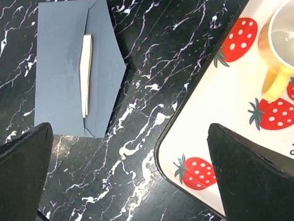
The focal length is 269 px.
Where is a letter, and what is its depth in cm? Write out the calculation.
Pixel: (86, 73)
Endpoints: (82, 113), (87, 33)
Size in the image = √((87 - 82)² + (113 - 33)²) = 80 px
Real size ≈ 12.6 cm
Distance from the camera = focal length × real size / size in the image = 269 × 12.6 / 80 = 42.4 cm
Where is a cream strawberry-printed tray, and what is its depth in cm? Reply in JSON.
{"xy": [208, 103], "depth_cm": 38.3}
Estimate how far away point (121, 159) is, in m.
0.420
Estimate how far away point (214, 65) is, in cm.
37.5
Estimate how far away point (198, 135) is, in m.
0.386
